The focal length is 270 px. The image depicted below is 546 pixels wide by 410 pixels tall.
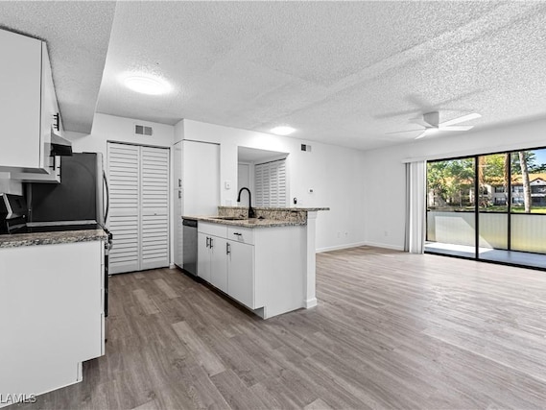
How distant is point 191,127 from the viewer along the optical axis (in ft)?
14.1

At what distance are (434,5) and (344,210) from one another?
5.00 metres

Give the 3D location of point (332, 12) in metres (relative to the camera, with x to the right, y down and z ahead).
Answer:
(0.40, -1.29, 1.83)

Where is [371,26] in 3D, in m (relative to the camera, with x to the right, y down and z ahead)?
(0.71, -1.29, 1.97)

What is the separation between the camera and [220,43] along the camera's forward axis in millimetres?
2216

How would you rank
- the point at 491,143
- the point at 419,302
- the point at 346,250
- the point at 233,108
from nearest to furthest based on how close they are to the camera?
the point at 419,302 → the point at 233,108 → the point at 491,143 → the point at 346,250

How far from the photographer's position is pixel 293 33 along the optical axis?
2062 mm

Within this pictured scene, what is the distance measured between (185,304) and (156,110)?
8.71 ft

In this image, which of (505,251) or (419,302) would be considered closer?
(419,302)

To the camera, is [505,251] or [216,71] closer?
[216,71]

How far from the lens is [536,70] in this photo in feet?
8.57

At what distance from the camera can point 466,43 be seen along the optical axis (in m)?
2.18

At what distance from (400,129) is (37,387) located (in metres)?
5.38

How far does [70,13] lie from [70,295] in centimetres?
153

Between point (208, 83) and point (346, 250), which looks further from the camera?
point (346, 250)

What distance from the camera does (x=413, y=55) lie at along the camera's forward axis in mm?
2379

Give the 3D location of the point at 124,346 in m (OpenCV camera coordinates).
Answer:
(-1.10, 1.05, 2.06)

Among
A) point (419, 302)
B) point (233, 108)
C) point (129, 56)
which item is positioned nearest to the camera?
point (129, 56)

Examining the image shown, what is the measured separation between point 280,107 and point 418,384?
3315 mm

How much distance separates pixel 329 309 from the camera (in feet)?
9.03

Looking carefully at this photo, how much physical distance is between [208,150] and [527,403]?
4.35 m

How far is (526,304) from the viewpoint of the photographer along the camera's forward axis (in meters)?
2.85

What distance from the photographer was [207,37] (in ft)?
7.01
